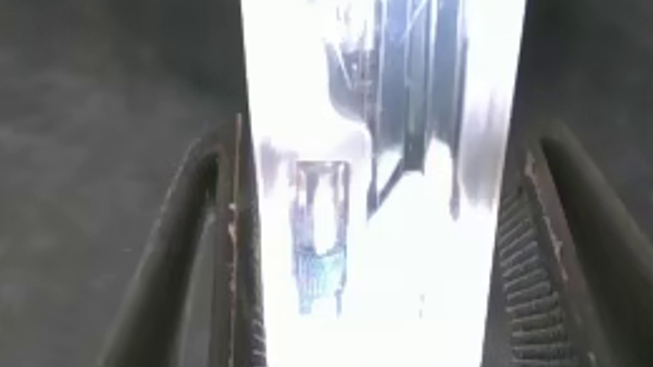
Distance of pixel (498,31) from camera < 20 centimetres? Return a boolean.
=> True
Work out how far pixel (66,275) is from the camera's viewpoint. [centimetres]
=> 14.6 centimetres.
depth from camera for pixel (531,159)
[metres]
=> 0.098 metres.
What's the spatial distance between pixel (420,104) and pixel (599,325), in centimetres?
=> 3.6 centimetres.
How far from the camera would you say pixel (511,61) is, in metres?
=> 0.098 metres.
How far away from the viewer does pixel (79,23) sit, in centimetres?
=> 12.3 centimetres.
